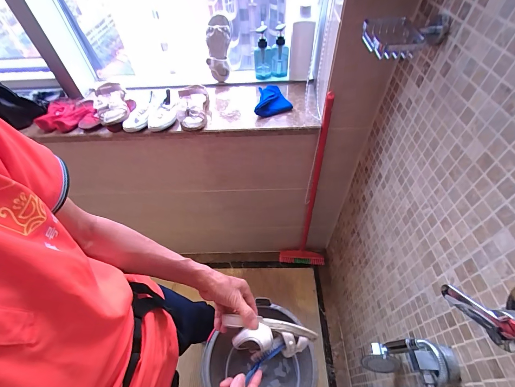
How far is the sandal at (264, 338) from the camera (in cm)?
49.8
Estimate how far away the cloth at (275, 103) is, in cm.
83.0
